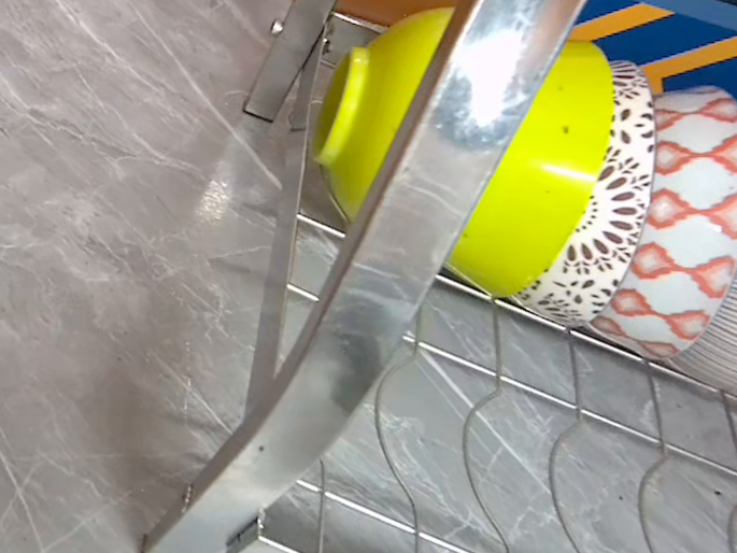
Query: How far into the scene is the spot at 252,461, counting from the camera?
Result: Roughly 21cm from the viewpoint.
Query: checking depth order, the spot at 82,175 or the spot at 542,39 nearer the camera?
Result: the spot at 542,39
Query: What's the distance from my viewpoint to the spot at 197,299?
Result: I'd estimate 35cm.
